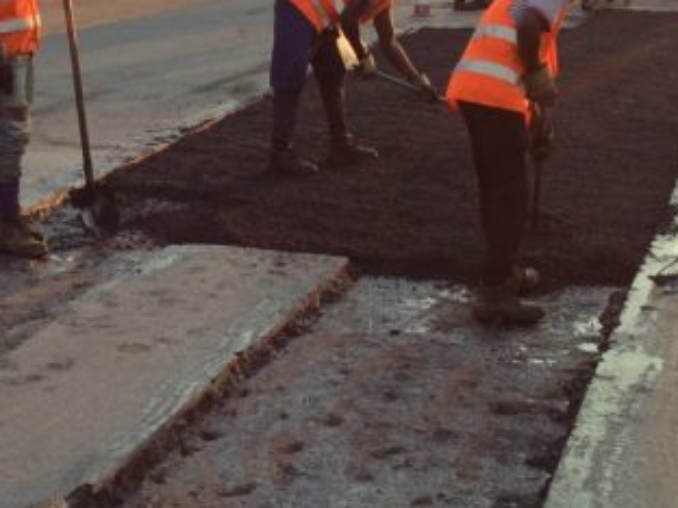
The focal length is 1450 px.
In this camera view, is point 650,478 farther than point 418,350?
No

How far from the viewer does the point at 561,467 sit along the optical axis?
14.5ft

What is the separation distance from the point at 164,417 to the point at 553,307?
213 centimetres

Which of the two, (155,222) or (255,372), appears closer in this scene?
(255,372)

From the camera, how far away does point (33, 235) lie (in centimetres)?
676

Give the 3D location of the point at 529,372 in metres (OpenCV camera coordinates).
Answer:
(0.70, 0.44, 5.38)

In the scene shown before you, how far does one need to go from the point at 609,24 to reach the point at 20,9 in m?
10.6

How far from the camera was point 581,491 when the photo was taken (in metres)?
4.24

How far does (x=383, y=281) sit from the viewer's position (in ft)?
21.3

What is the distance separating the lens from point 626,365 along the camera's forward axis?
5.34 m

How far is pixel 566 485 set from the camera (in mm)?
4290

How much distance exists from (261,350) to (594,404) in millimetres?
1260

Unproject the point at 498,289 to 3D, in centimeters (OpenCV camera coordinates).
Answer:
(64, 14, 585)

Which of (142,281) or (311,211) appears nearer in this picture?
(142,281)

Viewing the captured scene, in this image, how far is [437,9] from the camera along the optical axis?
699 inches

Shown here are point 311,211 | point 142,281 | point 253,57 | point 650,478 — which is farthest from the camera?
point 253,57

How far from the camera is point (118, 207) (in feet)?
24.6

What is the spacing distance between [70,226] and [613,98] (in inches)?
207

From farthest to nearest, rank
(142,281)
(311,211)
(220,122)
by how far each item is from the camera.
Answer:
(220,122) > (311,211) > (142,281)

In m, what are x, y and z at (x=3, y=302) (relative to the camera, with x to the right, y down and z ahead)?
(-1.40, 0.20, 6.01)

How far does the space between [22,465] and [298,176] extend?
414 cm

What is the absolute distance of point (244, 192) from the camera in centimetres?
786

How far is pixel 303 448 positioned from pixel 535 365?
1.22 m
